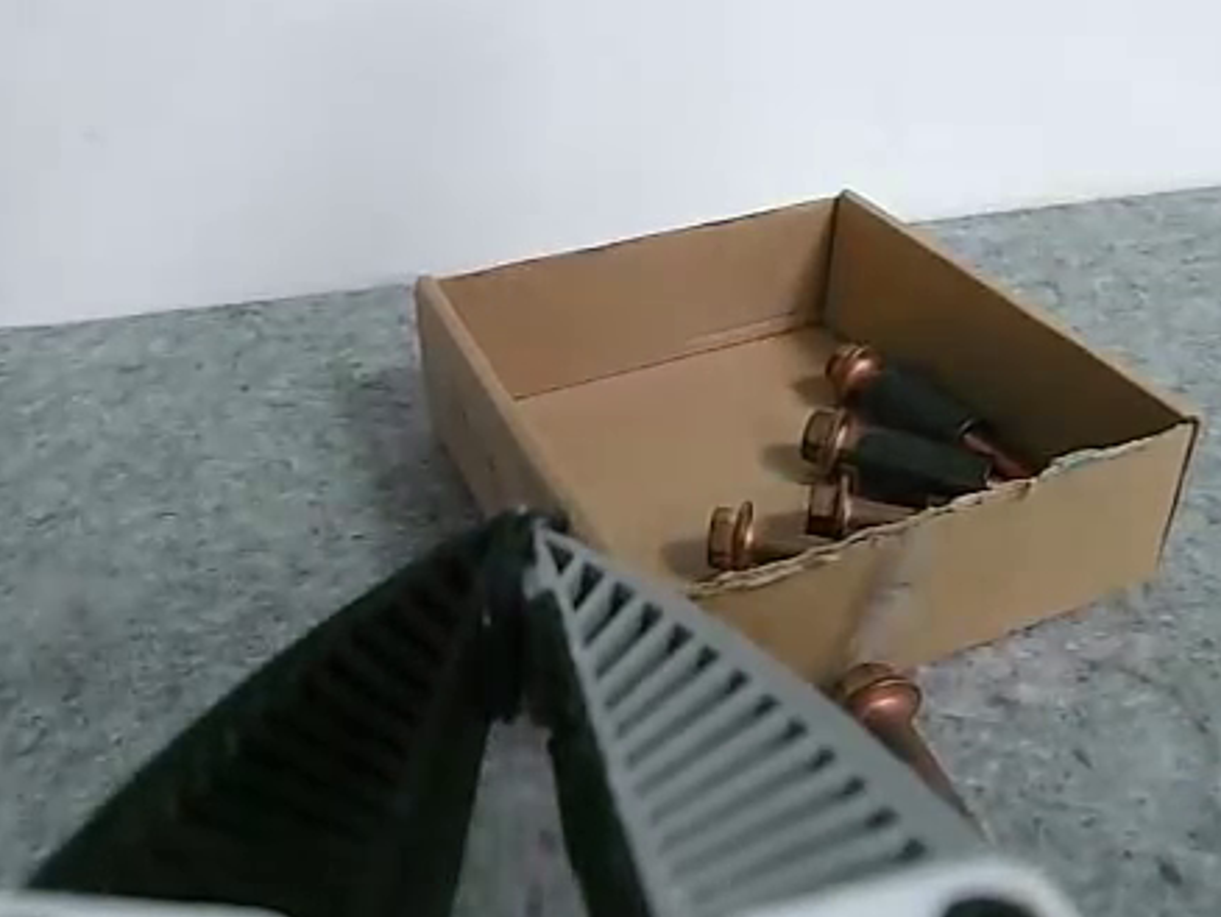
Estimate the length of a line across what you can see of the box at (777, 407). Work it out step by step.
Actual size ~ 19.0 cm
Edge pixels: (506, 266), (1122, 587)
Size in the image = sqrt((1122 - 506)**2 + (587 - 266)**2) = 695 px
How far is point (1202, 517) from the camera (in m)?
0.345
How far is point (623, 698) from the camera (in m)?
0.102
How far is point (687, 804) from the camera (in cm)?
8.9
